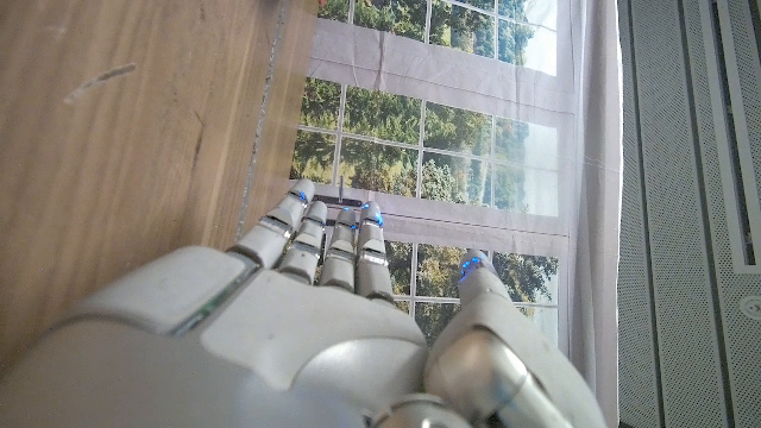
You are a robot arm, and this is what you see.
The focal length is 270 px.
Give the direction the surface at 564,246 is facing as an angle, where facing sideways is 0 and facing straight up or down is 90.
About 1 deg
